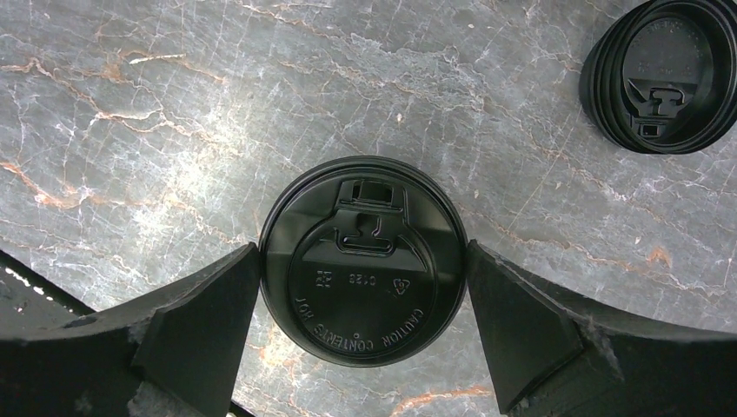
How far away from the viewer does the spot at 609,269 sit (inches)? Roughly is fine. The camera is 10 in from the spot at 609,269.
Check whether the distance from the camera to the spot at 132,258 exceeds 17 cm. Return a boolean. true
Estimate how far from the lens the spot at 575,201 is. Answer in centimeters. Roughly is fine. The depth is 26 cm.
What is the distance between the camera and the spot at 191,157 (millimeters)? The spot at 191,157 sits about 240 mm away.
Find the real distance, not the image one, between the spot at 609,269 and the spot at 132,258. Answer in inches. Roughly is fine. Best guess: 13 in.
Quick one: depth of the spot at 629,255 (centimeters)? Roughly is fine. 27 cm, roughly.
